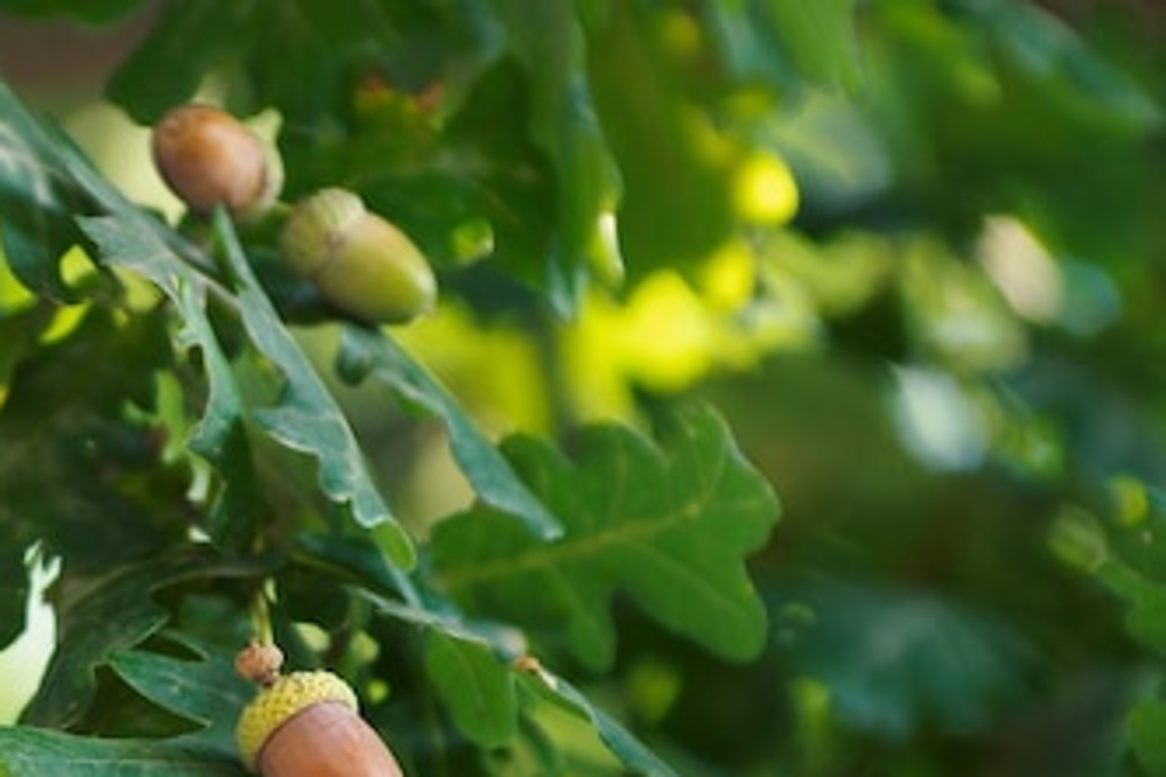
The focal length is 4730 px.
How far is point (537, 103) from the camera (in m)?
0.646
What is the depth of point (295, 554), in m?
0.576
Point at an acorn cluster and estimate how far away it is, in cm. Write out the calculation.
Location: (313, 222)
Edges: (155, 124), (428, 309)
Apparent span = √((428 - 155)² + (309 - 124)²) = 330 px
True span ≈ 4.2 cm
Depth = focal length × true span / apparent span = 4730 × 4.2 / 330 = 60.2 cm
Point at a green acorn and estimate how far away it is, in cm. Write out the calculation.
Location: (358, 260)
Edges: (292, 208), (428, 309)
Apparent span = √((428 - 292)² + (309 - 208)²) = 169 px
True span ≈ 2.2 cm
Depth = focal length × true span / apparent span = 4730 × 2.2 / 169 = 61.6 cm
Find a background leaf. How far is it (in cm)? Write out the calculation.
Location: (625, 540)
Edges: (432, 558), (775, 519)
Apparent span = √((775 - 432)² + (558 - 519)²) = 345 px
True span ≈ 4.5 cm
Depth = focal length × true span / apparent span = 4730 × 4.5 / 345 = 61.7 cm
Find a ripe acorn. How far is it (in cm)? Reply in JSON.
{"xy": [323, 761], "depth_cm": 54.1}
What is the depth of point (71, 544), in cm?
59.5
